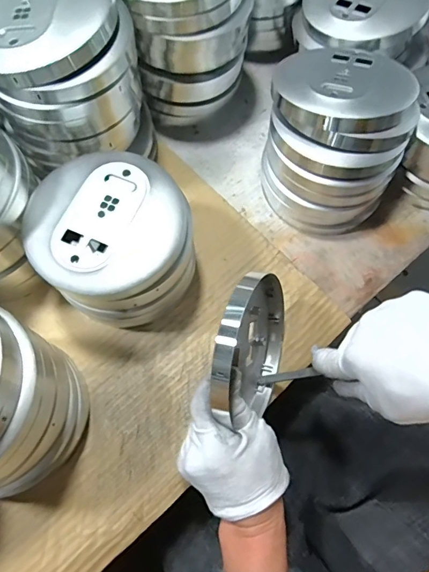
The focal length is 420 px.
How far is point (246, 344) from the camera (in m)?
0.355
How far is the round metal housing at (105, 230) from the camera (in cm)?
35.8
